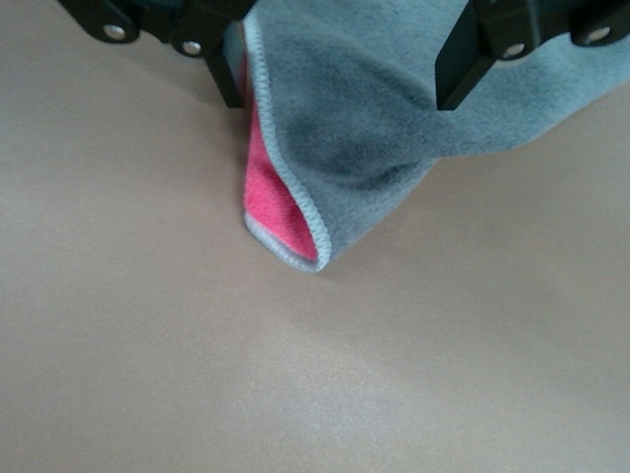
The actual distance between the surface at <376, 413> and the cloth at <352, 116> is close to 5.1 inches.
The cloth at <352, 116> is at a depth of 6.1 inches.
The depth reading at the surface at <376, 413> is 6.6 inches.
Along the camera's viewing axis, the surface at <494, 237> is 7.7 inches out.
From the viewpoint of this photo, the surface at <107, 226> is 5.8 inches away.
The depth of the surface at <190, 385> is 5.9 inches.
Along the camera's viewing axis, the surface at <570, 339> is 7.9 inches out.
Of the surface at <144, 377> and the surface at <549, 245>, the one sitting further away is the surface at <549, 245>.
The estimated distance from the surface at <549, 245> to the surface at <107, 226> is 8.5 inches.
